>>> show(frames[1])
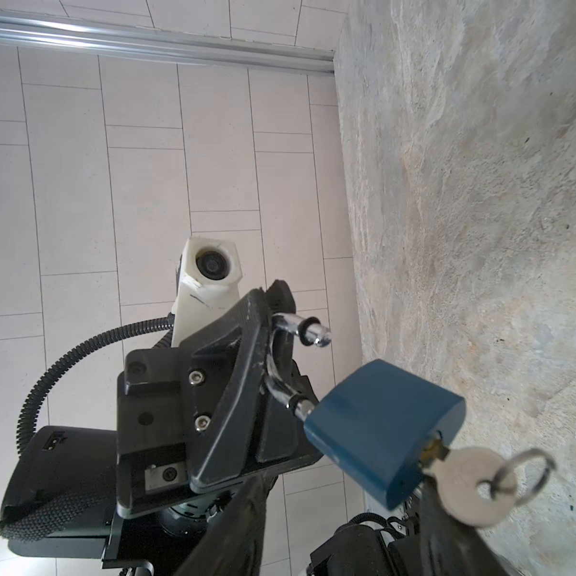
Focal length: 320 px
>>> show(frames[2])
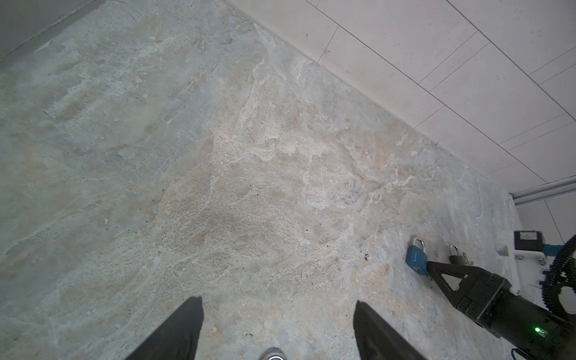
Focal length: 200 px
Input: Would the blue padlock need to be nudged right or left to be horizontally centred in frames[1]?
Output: left
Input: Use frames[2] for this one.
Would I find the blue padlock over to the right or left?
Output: right
